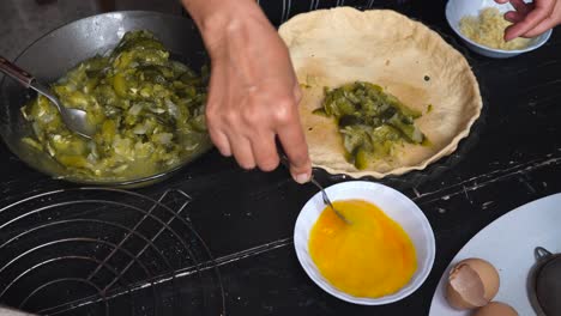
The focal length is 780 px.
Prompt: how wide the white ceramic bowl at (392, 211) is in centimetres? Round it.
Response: around 14 centimeters

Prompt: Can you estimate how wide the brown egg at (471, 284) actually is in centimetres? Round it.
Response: around 5 centimeters

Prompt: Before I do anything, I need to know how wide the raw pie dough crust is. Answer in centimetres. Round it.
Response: around 26 centimeters

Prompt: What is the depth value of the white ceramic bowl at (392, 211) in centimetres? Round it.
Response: around 81 centimeters

